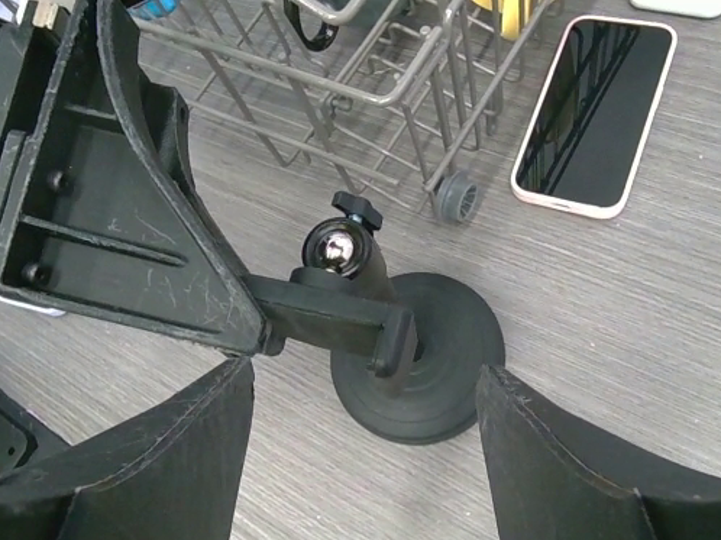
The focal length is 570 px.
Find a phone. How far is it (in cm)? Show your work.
Position in the image: (581, 149)
Edges: (541, 96), (647, 130)
Span in the image = sqrt((647 - 541)**2 + (130 - 96)**2) = 111 px
Actual span ~ 7.4 cm
Depth = focal length * actual span / span in the image = 570 * 7.4 / 111 = 38.0 cm
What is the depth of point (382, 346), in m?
0.182
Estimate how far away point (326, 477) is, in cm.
36.1
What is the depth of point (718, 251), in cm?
34.3
